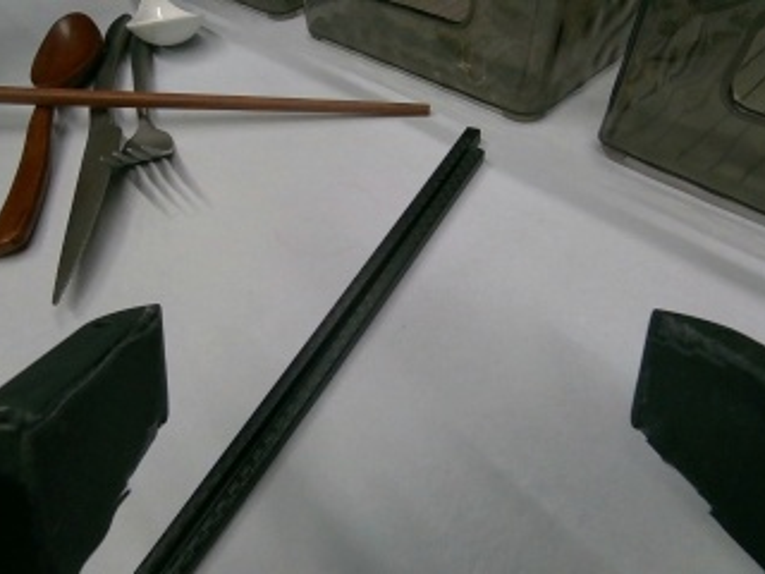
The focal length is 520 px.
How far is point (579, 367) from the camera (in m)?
0.141
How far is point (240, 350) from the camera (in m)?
0.157
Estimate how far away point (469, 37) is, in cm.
21.0
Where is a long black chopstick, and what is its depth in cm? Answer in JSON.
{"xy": [213, 503], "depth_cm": 12.6}
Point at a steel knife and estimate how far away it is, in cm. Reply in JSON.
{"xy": [106, 132], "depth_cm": 23.5}
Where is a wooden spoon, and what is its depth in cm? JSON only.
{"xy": [70, 51], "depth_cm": 27.4}
